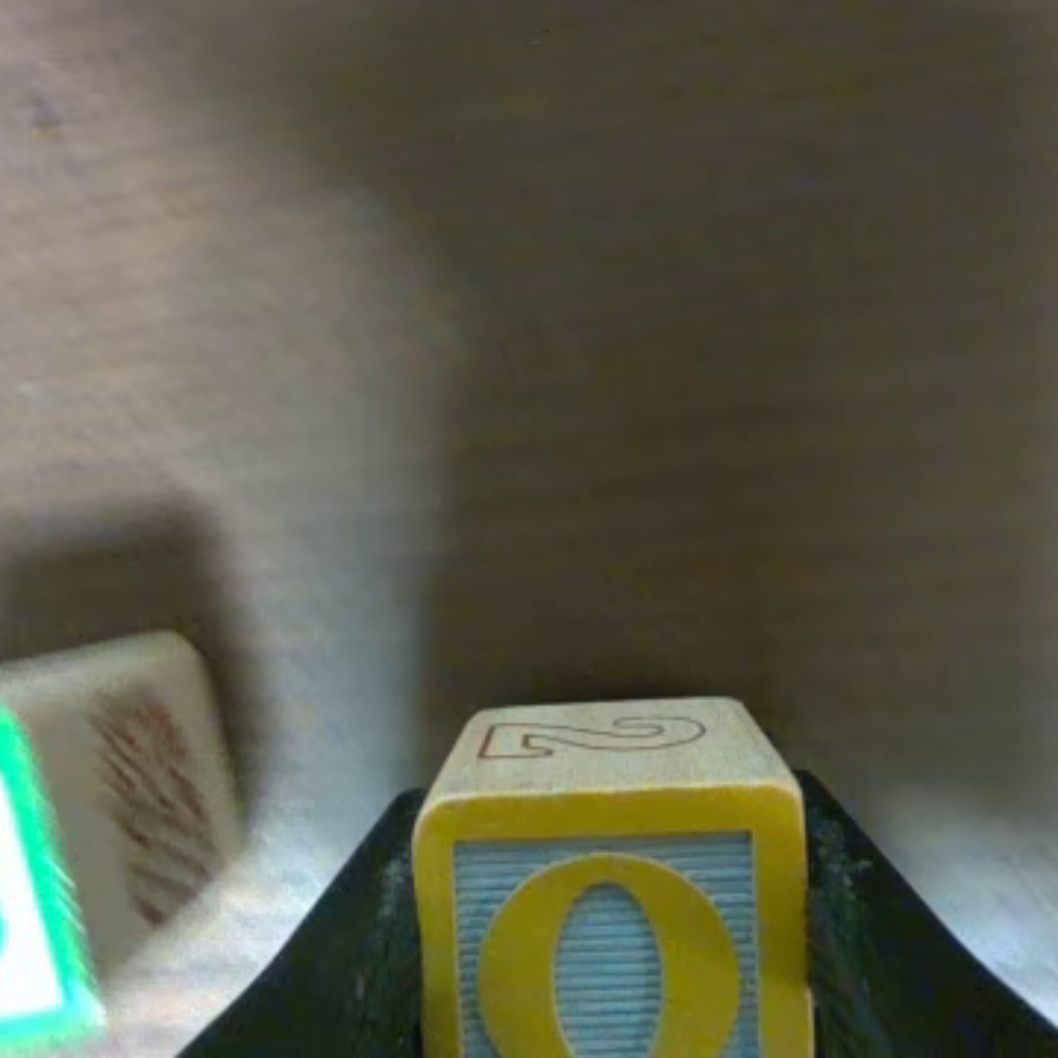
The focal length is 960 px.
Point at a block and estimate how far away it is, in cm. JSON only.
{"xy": [612, 812], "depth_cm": 7.3}
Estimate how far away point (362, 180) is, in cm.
10.4
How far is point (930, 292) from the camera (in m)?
0.099
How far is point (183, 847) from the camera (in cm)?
9.9
